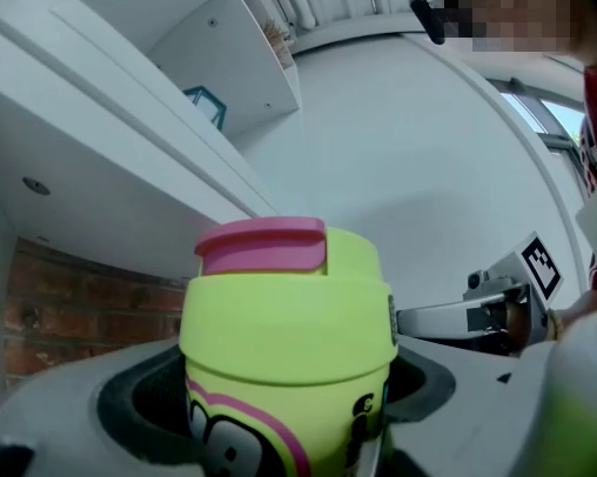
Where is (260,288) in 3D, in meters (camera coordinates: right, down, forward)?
(-0.010, 0.013, 0.046)

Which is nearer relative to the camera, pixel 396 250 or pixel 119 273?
pixel 119 273

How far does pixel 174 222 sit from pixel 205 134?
4.4cm

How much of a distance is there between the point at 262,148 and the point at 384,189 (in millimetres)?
324

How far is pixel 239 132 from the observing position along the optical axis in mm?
367

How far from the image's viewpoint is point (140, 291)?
0.258m

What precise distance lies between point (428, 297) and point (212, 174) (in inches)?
17.34

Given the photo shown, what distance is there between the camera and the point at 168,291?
320mm

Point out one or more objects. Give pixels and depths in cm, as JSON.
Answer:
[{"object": "cup", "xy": [284, 343], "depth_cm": 4.3}]

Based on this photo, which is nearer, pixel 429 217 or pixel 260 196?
pixel 260 196

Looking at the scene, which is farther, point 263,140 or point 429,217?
point 429,217

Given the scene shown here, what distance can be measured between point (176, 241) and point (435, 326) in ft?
0.650

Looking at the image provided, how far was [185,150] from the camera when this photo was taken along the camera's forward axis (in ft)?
0.194

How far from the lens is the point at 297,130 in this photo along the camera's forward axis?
305mm

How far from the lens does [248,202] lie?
0.100m

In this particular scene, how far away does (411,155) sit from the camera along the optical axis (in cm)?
45.3

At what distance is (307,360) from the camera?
0.139ft

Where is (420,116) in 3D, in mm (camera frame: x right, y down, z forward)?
(422, -420, 489)
